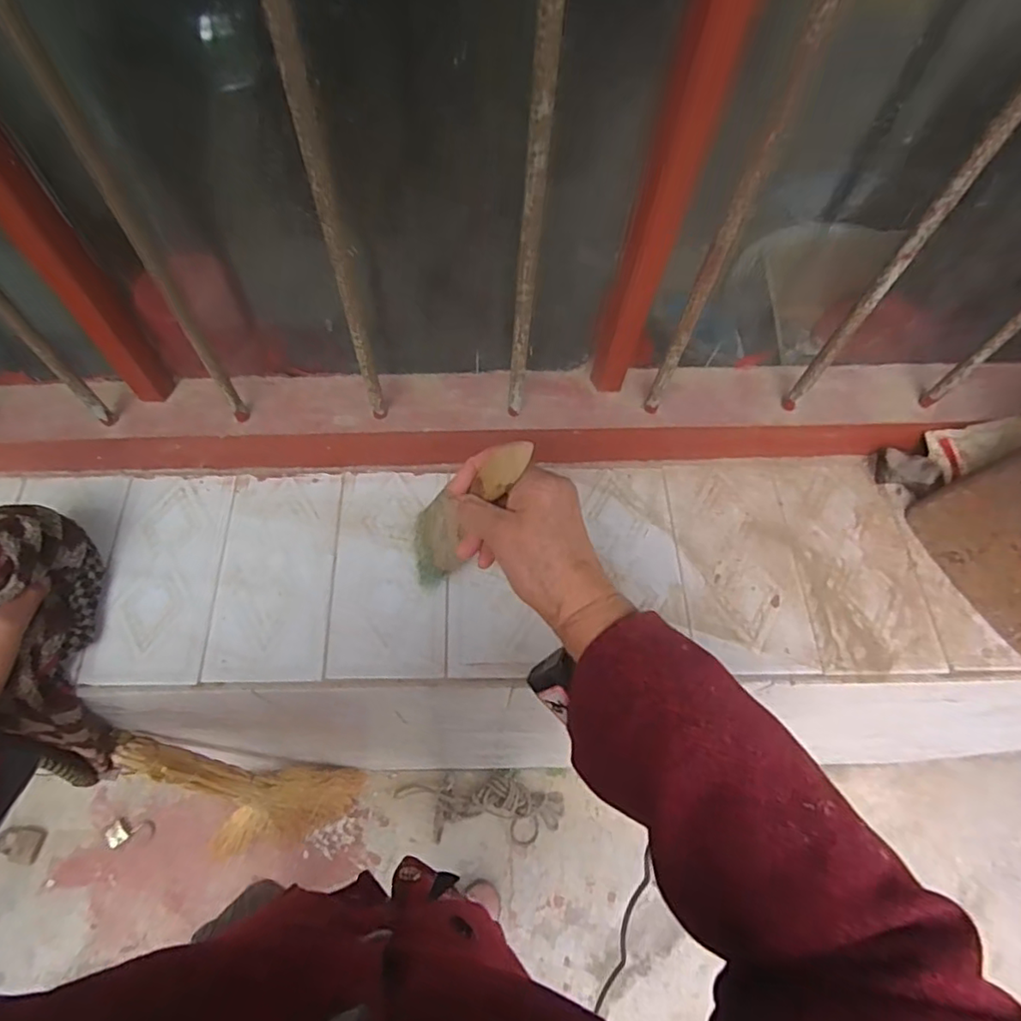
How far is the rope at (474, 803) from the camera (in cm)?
126.3
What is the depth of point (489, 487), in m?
0.407
